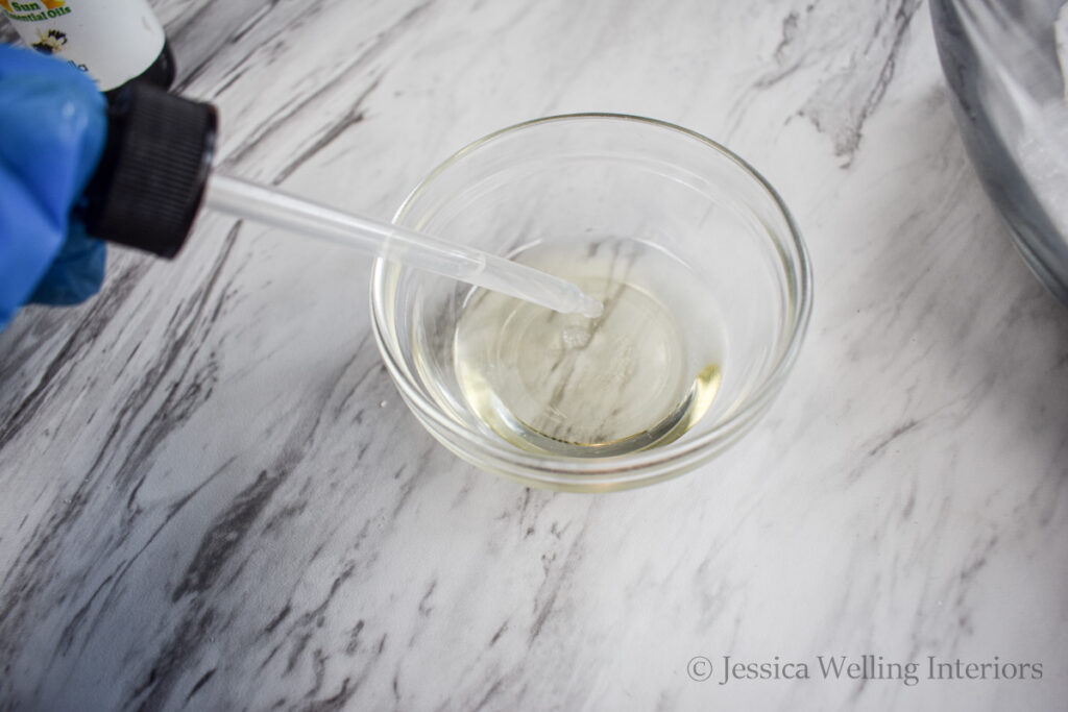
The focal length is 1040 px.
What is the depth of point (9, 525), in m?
0.204
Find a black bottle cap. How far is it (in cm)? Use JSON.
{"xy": [149, 170], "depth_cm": 14.5}
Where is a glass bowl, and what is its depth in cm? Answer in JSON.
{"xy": [669, 255], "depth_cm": 22.5}
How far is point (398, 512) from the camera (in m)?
0.203
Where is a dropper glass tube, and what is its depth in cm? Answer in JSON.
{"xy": [396, 245], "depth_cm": 18.3}
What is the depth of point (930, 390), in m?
0.209
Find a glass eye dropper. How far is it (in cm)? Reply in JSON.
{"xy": [187, 182], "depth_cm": 14.6}
